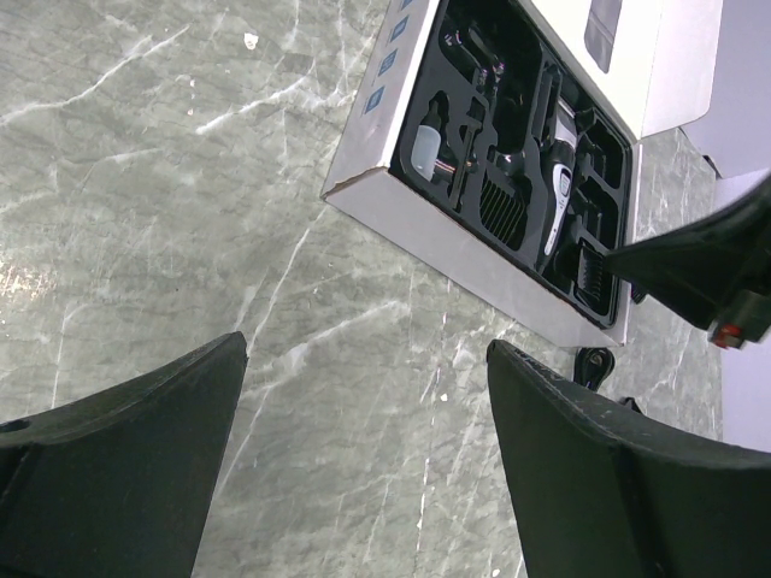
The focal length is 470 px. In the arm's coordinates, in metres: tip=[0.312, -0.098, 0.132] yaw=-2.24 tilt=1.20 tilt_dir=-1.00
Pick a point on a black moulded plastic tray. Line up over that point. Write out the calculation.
Black moulded plastic tray: at (496, 93)
Spot straight below the gripper: (222, 360)
Gap right in the picture ≈ 0.186 m
Gap up in the picture ≈ 0.213 m
Picture right, in the arm's axes = (cos(yaw), sin(yaw)) = (cos(-2.24), sin(-2.24)) = (-0.620, -0.784)
Picture up, in the arm's axes = (-sin(yaw), cos(yaw)) = (0.784, -0.620)
Move = gap right * picture right + gap up * picture up = 0.186 * (-0.620, -0.784) + 0.213 * (0.784, -0.620) = (0.052, -0.278) m
Goal = tip + move = (0.312, -0.098) + (0.052, -0.278) = (0.364, -0.376) m
Distance to move = sqrt(0.052^2 + (-0.278)^2) = 0.283 m
Lined up to begin with (within 0.02 m)? 0.283 >= 0.02, so no
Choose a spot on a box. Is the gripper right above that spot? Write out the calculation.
Box: at (633, 63)
Spot straight below the gripper: (222, 360)
Gap right in the picture ≈ 0.335 m
Gap up in the picture ≈ 0.288 m
Picture right, in the arm's axes = (cos(yaw), sin(yaw)) = (cos(-2.24), sin(-2.24)) = (-0.620, -0.784)
Picture up, in the arm's axes = (-sin(yaw), cos(yaw)) = (0.784, -0.620)
Move = gap right * picture right + gap up * picture up = 0.335 * (-0.620, -0.784) + 0.288 * (0.784, -0.620) = (0.018, -0.441) m
Goal = tip + move = (0.312, -0.098) + (0.018, -0.441) = (0.330, -0.539) m
Distance to move = sqrt(0.018^2 + (-0.441)^2) = 0.441 m
Lined up (within 0.02 m)? 0.441 >= 0.02, so no
